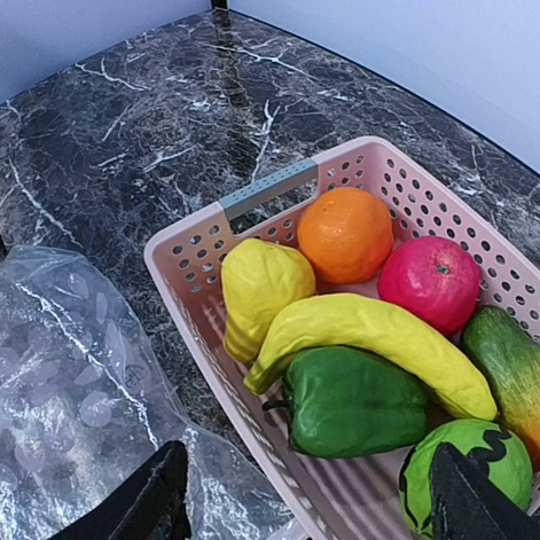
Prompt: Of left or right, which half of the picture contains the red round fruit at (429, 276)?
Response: right

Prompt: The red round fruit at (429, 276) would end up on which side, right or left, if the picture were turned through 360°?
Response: right

